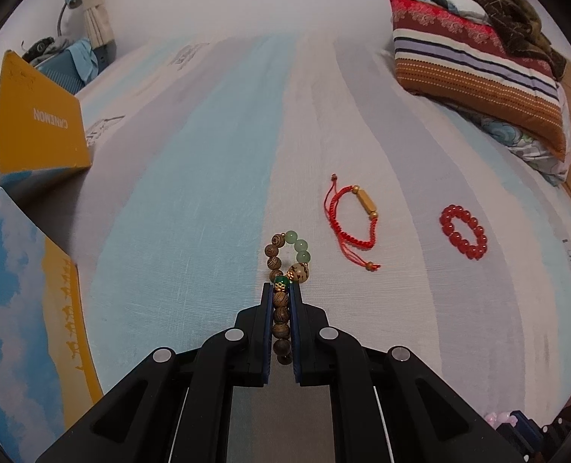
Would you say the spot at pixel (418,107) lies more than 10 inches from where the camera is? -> Yes.
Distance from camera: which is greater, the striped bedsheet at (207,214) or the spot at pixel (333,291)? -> striped bedsheet at (207,214)
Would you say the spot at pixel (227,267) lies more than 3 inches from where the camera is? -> Yes.
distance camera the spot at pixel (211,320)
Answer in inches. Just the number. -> 5.7
